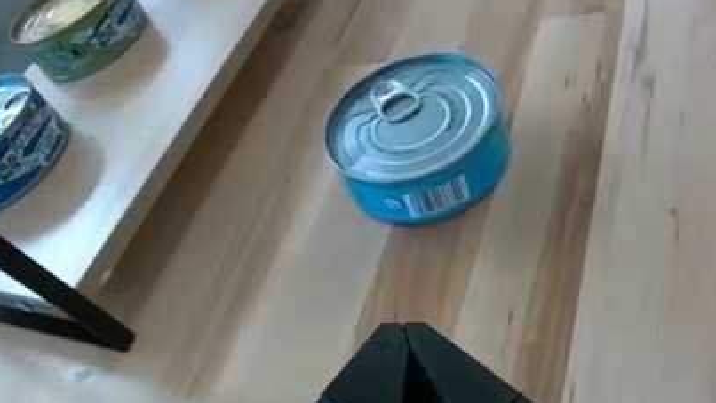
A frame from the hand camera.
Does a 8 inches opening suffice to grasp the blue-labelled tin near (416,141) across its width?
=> Yes.
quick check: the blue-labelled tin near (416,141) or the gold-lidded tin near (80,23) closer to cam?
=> blue-labelled tin
